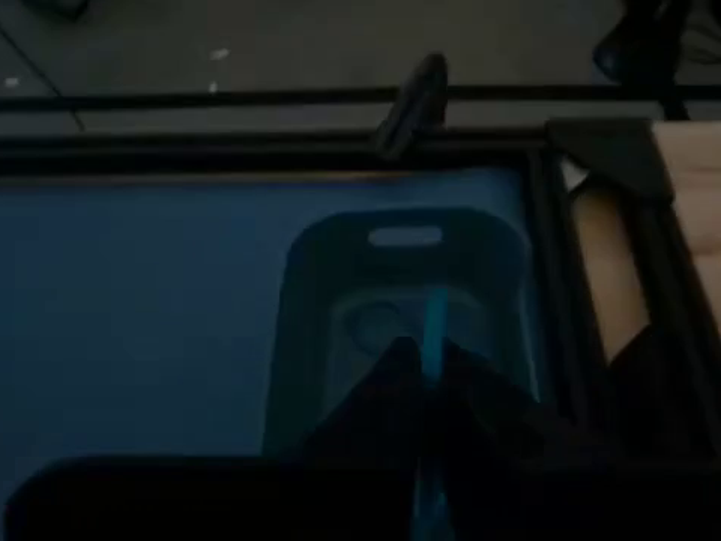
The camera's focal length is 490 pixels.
> Moving forward 70 millimetres along where it's aimed, does the hand stay short of the teal basket seen at 344,257? Answer yes or no.
yes
